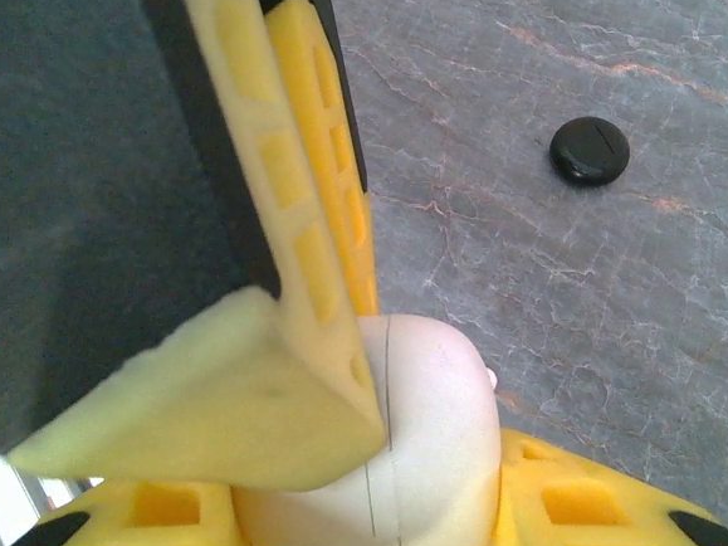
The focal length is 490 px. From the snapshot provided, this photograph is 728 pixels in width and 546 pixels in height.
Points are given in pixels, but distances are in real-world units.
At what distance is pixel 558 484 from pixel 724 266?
0.989 ft

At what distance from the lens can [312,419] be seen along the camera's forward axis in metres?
0.058

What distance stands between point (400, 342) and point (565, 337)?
0.801 feet

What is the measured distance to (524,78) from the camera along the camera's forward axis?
35.3cm

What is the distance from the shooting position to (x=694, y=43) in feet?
1.174

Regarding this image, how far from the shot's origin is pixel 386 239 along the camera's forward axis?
1.029 ft

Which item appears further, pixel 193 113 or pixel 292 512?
pixel 292 512

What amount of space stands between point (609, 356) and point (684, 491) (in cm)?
7.7

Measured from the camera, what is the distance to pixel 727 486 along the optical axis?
0.835 feet

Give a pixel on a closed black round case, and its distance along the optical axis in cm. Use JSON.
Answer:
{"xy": [589, 150], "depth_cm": 30.8}

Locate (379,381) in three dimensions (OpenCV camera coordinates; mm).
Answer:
(2, 15, 69)

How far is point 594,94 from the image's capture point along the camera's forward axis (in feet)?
1.133

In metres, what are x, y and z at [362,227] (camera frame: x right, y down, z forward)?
(0.000, -0.009, 0.097)

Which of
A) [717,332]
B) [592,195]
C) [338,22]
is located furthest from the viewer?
[338,22]

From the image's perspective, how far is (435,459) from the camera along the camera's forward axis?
0.069 metres

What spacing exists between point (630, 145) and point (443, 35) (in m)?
0.159

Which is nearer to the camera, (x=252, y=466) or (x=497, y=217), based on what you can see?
(x=252, y=466)

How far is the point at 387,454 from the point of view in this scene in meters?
0.069
